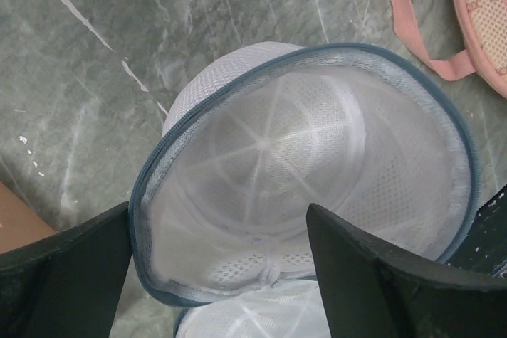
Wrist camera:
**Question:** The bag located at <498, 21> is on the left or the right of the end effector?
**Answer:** right

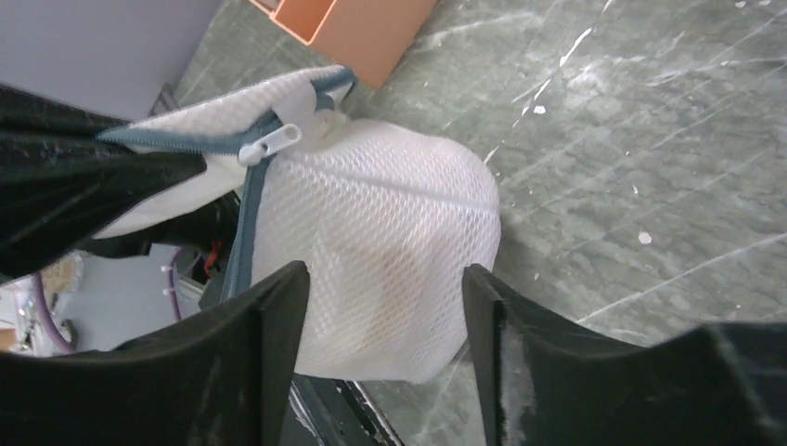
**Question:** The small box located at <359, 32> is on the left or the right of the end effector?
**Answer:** left

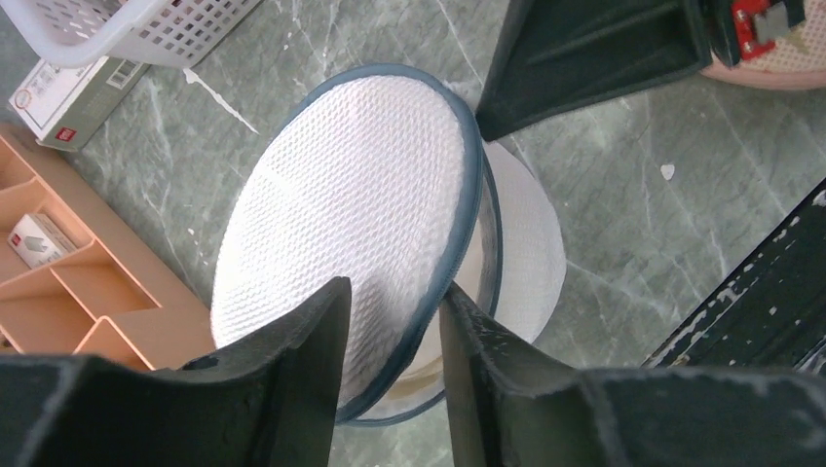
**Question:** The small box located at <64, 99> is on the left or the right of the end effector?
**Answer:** left

